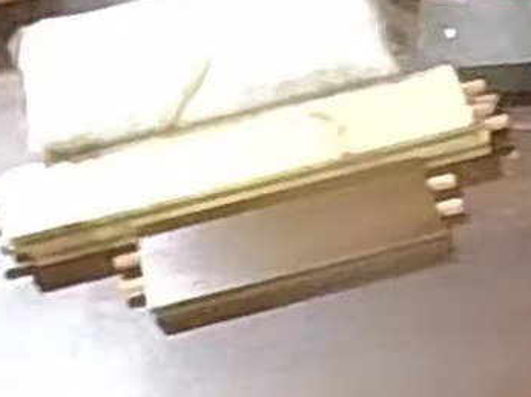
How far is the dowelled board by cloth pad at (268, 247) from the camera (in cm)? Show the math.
Edge pixels: (122, 291), (462, 200)
True size ≈ 20.9 cm
Apparent size = √((462 − 122)² + (291 − 200)²) = 352 px
Focal length ≈ 1190 px
Depth = focal length × true size ÷ apparent size = 1190 × 20.9 ÷ 352 = 70.7 cm
